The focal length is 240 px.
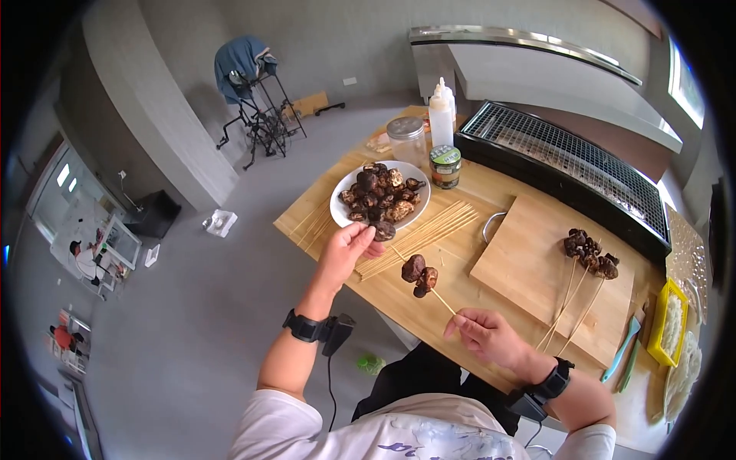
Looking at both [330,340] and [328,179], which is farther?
[328,179]

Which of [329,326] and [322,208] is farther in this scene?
[322,208]

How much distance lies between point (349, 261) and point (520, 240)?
284mm

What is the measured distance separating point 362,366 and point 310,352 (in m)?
0.558

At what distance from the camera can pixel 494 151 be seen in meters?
0.425

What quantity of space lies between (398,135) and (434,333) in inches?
15.31

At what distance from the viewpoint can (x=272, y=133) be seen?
230.5 centimetres

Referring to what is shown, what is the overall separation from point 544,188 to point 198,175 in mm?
2337

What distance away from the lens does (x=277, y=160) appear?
2.169 metres

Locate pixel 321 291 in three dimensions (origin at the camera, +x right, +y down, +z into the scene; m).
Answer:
(-0.060, 0.074, 0.297)

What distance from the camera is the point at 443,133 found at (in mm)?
444

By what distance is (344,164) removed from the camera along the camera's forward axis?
598mm

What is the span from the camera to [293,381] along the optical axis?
0.935ft

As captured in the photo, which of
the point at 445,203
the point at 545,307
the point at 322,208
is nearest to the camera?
the point at 545,307

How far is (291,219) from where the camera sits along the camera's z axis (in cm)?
53.1

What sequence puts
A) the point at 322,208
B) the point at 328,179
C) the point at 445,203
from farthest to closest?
the point at 328,179 > the point at 322,208 > the point at 445,203

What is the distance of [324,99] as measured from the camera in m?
2.507

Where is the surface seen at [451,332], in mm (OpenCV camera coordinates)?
(107, 125, 273)

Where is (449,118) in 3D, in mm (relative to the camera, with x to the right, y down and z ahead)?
(166, -239, 420)

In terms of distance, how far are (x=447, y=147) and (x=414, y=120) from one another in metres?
0.101

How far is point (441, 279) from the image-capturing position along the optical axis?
0.357 m

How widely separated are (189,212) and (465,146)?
2524mm

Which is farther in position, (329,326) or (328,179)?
(328,179)
